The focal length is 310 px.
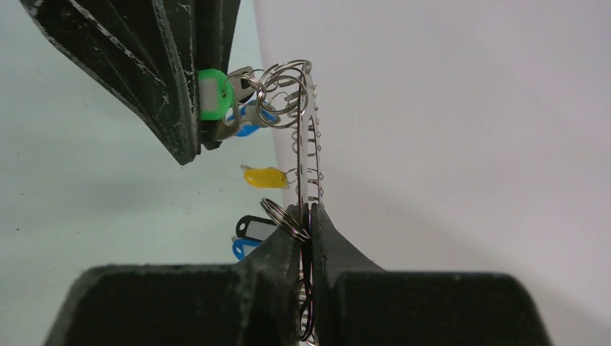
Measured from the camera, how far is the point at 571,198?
1.582ft

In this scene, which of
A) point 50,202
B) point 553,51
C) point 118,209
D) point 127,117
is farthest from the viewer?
point 553,51

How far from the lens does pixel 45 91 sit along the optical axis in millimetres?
319

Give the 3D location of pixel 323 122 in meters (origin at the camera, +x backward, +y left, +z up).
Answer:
(-0.669, -0.033, 0.111)

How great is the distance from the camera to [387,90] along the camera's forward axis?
0.611 metres

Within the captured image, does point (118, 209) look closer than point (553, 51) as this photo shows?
Yes

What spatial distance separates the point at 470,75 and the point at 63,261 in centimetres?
64.2

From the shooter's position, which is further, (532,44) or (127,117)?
(532,44)

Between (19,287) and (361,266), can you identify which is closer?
(361,266)

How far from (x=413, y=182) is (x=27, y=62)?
0.573 m

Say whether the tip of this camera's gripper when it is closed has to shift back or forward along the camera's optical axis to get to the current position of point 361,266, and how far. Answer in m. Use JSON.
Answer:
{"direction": "back", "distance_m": 0.074}

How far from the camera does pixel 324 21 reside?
672 millimetres

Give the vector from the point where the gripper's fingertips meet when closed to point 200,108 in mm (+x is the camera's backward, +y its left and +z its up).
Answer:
(12, 47, 46)

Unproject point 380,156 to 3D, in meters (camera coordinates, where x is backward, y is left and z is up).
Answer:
(-0.616, -0.143, 0.035)

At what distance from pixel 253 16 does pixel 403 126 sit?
445 mm

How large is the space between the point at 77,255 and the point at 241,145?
33.7 centimetres

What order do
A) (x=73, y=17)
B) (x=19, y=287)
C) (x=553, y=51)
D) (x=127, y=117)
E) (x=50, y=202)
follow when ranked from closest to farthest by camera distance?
1. (x=73, y=17)
2. (x=19, y=287)
3. (x=50, y=202)
4. (x=127, y=117)
5. (x=553, y=51)

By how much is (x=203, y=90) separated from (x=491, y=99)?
54.6 cm

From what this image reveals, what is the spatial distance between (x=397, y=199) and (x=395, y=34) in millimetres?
324

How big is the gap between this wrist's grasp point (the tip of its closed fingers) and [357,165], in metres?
0.497

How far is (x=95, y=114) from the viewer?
36.1cm

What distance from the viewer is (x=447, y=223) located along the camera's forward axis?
560 millimetres

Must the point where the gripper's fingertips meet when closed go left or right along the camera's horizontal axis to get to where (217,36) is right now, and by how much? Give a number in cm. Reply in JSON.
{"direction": "left", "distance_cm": 3.8}

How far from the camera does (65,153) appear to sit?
325mm

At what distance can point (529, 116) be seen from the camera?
0.509 metres

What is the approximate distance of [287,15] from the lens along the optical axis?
712 millimetres

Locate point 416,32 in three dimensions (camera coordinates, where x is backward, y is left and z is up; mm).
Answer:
(-591, -207, 273)
